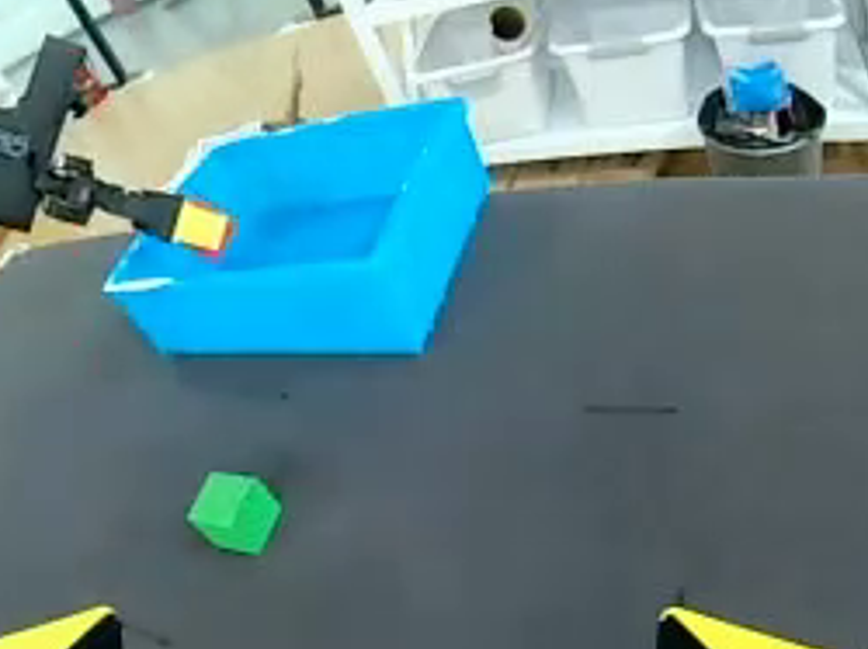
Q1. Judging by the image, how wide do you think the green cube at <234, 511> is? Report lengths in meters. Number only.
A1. 0.042

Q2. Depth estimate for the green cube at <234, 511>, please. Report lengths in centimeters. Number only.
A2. 34.7

